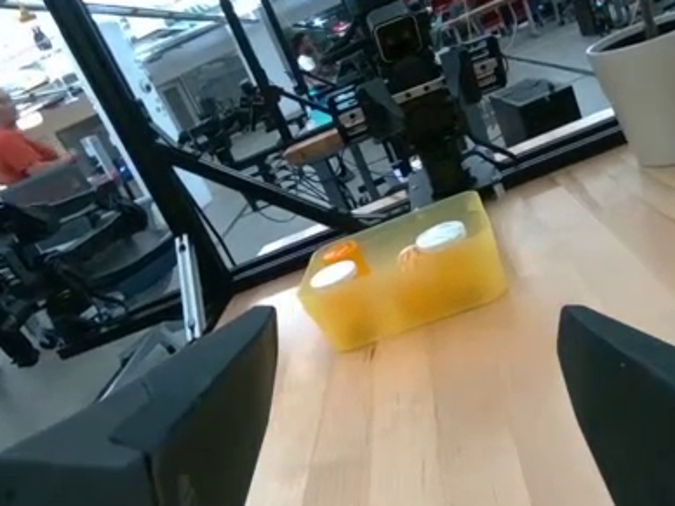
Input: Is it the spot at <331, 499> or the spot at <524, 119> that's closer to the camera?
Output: The spot at <331, 499>
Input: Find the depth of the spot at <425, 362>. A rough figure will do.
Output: 46 cm
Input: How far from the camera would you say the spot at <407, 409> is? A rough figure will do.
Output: 41 cm
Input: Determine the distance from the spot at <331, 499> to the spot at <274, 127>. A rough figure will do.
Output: 230 cm
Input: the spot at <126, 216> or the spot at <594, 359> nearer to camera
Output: The spot at <594, 359>
